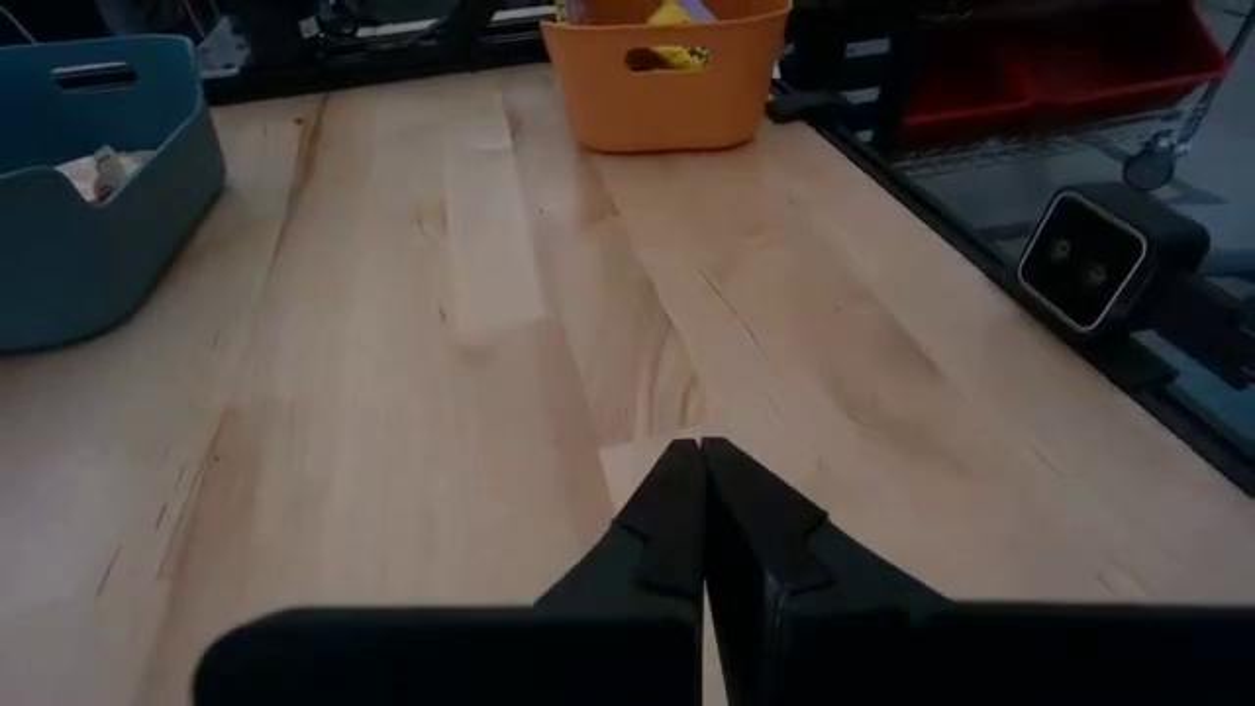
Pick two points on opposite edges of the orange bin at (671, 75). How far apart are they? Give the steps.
Real span ≈ 12.4 cm
Opposite edges: (557, 77), (769, 77)
Apparent span = 769 − 557 = 212 px
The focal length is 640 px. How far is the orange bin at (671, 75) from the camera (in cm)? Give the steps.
Depth = focal length × real span / apparent span = 640 × 12.4 / 212 = 37.4 cm
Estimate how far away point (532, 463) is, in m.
0.22
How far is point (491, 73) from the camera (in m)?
0.53
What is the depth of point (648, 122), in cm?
38.1
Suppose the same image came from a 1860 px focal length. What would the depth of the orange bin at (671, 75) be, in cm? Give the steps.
Depth = focal length × real span / apparent span = 1860 × 12.4 / 212 = 108.8 cm
